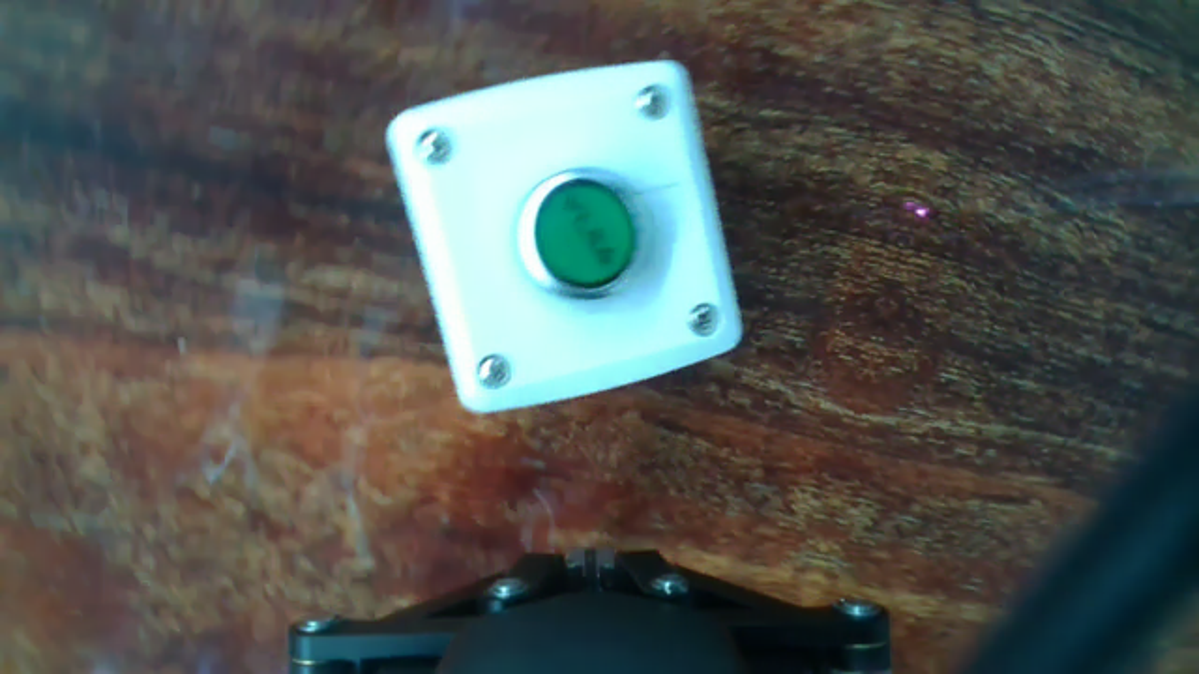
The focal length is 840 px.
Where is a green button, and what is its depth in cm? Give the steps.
Location: (585, 233)
Opposite edges: (560, 186), (608, 281)
Span in pixels = sqrt((608 - 560)^2 + (281 - 186)^2) = 106 px
Physical span ≈ 2.3 cm
Depth = focal length * physical span / span in pixels = 840 * 2.3 / 106 = 18.2 cm
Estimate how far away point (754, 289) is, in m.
0.28
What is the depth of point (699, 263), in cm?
20.1
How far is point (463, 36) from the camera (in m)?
0.26
